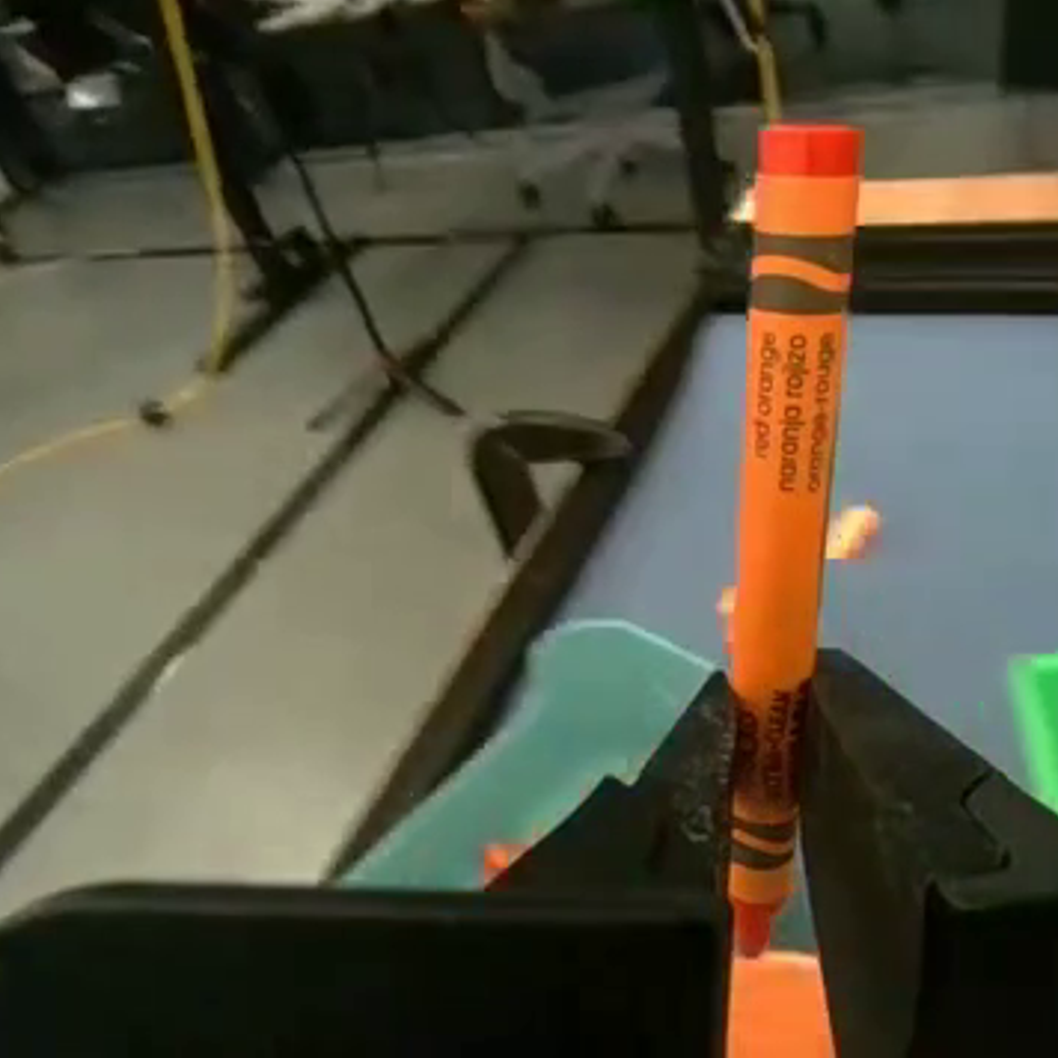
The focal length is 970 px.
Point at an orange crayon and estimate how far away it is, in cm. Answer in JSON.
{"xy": [809, 153], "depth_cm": 7.8}
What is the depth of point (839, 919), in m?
0.07
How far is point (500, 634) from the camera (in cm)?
37.9
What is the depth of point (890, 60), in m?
3.22
